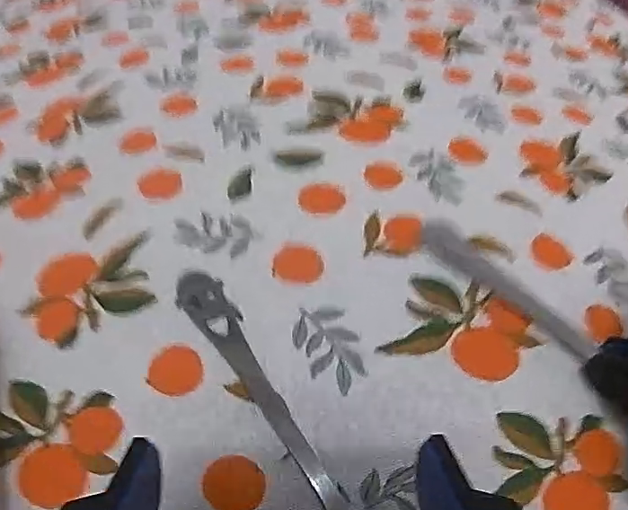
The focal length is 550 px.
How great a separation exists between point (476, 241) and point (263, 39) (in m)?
0.215

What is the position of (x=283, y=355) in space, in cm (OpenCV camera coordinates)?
(-1.1, 3.7, 20.2)

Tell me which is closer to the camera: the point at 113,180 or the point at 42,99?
the point at 113,180

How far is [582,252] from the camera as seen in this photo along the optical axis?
0.241m

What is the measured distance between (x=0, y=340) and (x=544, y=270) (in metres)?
0.237

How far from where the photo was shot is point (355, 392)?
193mm

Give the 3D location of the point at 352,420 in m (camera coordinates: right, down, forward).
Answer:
(0.014, 0.057, 0.185)

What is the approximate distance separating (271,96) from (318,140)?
0.050 m

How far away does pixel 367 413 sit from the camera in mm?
187

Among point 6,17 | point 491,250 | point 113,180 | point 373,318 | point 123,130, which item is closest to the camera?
point 373,318

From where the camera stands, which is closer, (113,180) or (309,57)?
(113,180)

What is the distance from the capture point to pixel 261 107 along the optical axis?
30.6 cm

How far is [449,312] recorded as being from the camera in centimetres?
21.7

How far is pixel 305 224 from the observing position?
24.6cm

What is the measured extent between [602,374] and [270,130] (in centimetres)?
20.1

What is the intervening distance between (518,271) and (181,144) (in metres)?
0.180

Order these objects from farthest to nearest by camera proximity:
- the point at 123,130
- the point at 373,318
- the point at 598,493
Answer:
the point at 123,130
the point at 373,318
the point at 598,493

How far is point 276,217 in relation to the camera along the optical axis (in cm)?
24.8

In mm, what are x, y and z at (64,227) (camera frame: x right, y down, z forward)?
(-118, -15, 243)

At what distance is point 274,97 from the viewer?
311 mm

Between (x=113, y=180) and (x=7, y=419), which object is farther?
(x=113, y=180)

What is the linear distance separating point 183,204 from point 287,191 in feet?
0.161

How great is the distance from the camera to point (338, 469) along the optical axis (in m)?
0.173
